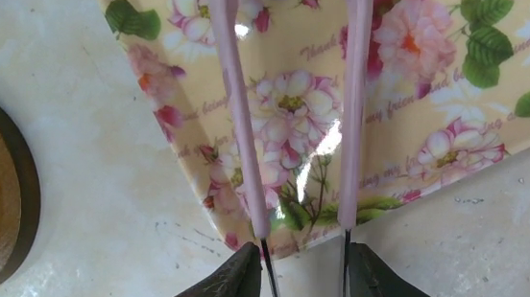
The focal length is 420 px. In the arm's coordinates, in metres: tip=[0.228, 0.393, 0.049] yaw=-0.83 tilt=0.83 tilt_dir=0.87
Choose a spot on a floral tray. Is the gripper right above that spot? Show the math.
Floral tray: pixel (517, 44)
Spot straight below the gripper: (313, 243)
Error right in the picture ≈ 0.077 m
Error up in the picture ≈ 0.077 m
Picture right, in the arm's axes = (cos(yaw), sin(yaw)) = (cos(-0.83), sin(-0.83)) = (0.675, -0.738)
Picture up, in the arm's axes = (-sin(yaw), cos(yaw)) = (0.738, 0.675)
Move = error right × picture right + error up × picture up = 0.077 × (0.675, -0.738) + 0.077 × (0.738, 0.675) = (0.109, -0.005) m
New position = tip + move = (0.228, 0.393) + (0.109, -0.005) = (0.337, 0.388) m
Length of the move = √(0.109² + (-0.005)²) = 0.109 m
Lined up (within 0.02 m)? 0.109 ≥ 0.02, so no
